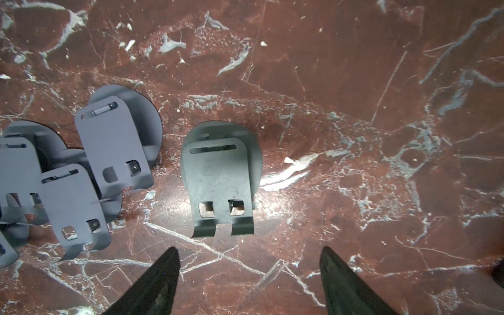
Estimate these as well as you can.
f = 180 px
Is the dark grey stand at 221,185 left or right of the robot hand?
Left
